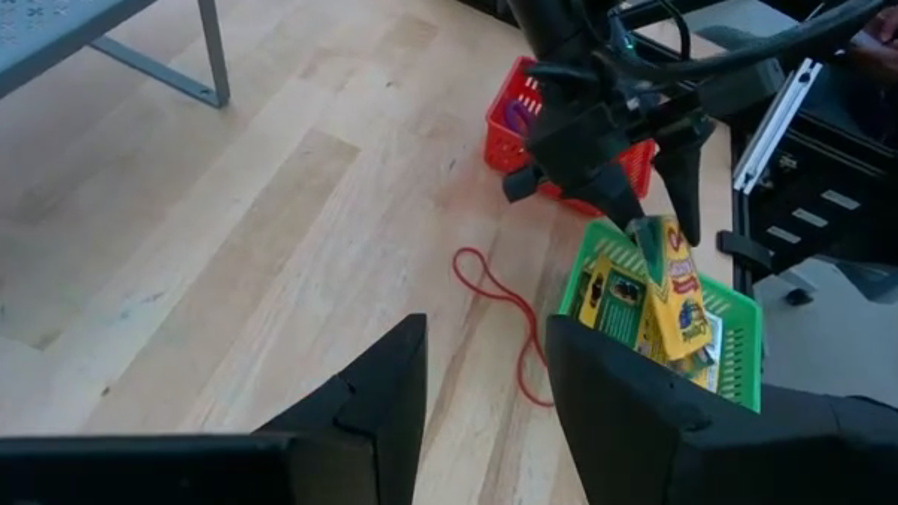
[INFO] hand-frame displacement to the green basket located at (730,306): Right 214 millimeters, down 118 millimeters and forward 243 millimeters
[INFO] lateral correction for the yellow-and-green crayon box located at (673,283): Right
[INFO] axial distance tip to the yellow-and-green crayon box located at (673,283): 204 millimeters
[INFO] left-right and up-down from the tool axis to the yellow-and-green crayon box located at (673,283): Right 146 millimeters and down 81 millimeters
